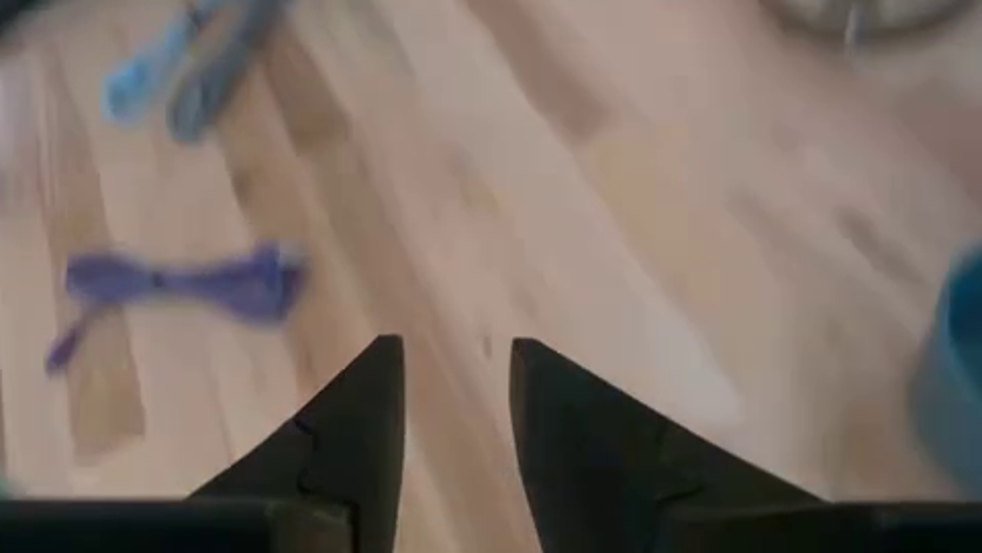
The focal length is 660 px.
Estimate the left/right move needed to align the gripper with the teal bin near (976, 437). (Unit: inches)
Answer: right 6.1 inches
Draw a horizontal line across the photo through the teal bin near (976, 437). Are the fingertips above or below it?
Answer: above
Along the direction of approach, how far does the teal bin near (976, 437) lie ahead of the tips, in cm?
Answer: 6.1 centimeters
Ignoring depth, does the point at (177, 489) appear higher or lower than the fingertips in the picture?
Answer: lower
